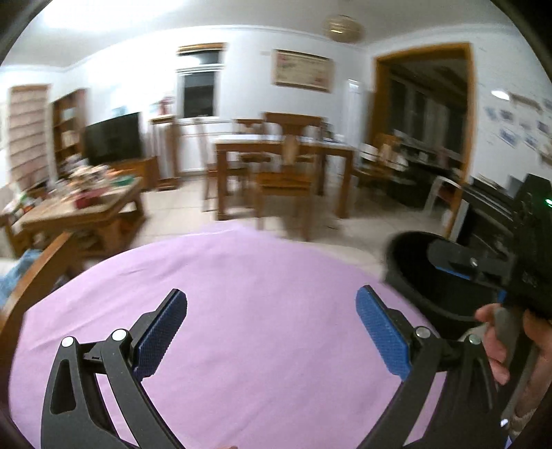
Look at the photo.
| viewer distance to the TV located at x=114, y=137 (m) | 2.378 |
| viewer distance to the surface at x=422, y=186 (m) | 2.603 |
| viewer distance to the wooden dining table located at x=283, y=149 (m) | 1.422 |
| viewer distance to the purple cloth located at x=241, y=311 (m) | 0.234 |
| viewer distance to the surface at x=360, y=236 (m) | 1.910 |
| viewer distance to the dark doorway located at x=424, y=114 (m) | 3.235 |
